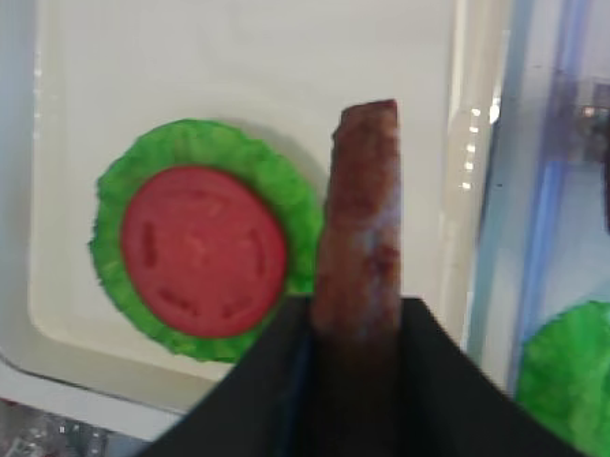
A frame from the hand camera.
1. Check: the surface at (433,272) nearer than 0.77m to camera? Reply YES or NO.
YES
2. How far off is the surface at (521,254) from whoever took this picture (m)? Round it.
Estimated at 0.31m.
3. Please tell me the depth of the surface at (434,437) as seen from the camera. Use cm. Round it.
Estimated at 7cm.
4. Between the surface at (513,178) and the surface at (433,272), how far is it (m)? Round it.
approx 0.06m
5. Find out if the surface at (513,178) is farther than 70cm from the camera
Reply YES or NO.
NO
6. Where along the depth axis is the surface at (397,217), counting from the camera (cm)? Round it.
The camera is 11cm from the surface at (397,217).
